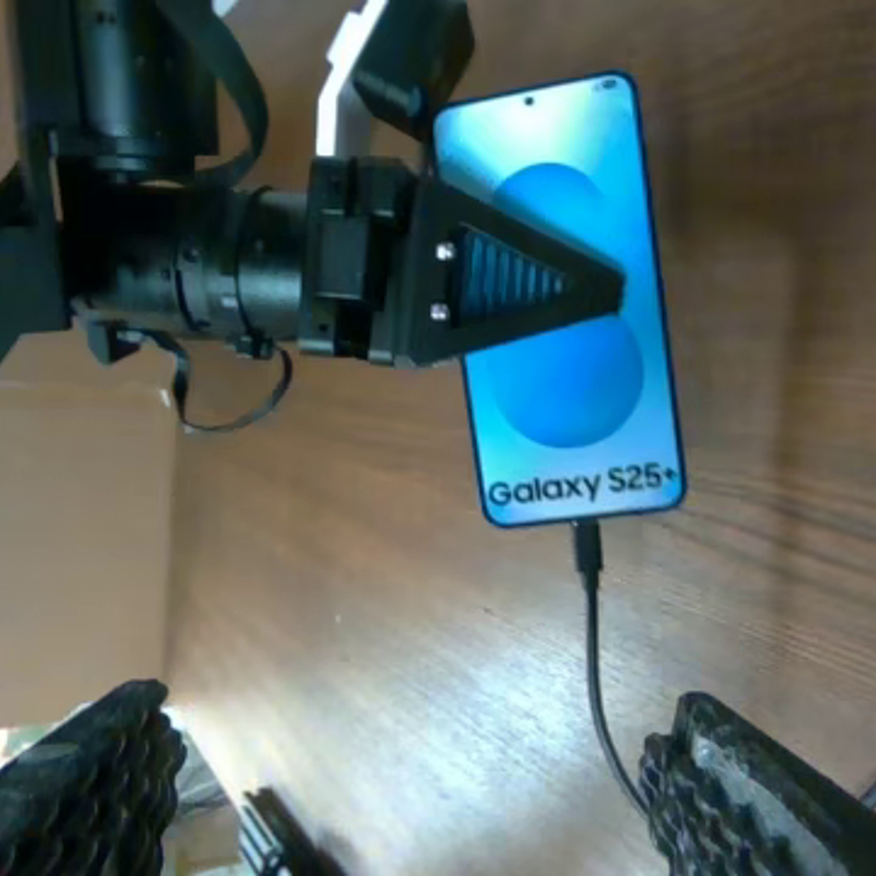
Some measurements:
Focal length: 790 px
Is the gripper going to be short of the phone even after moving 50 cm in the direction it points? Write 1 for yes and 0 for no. 0
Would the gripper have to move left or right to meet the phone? Right
